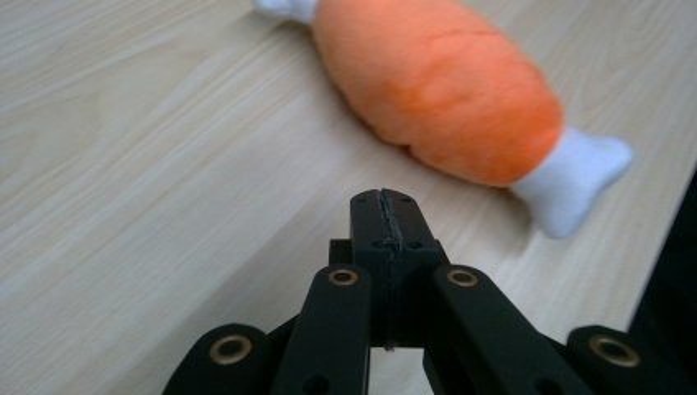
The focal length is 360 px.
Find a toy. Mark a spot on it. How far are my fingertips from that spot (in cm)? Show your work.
Where the fingertips would meet: at (379, 221), depth ≈ 11.4 cm
Toy: at (439, 83), depth ≈ 14.4 cm
Ahead = object depth − fingertip depth = 14.4 − 11.4 = 3.0 cm
Right of the fingertips ≈ 2.7 cm
Down from the fingertips ≈ -5.4 cm
Total distance = √(ahead² + right² + down²) = √(3.0² + 2.7² + (-5.4)²) = 6.7 cm
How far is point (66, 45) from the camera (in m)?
0.175
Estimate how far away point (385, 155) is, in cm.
17.8
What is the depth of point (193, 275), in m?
0.144
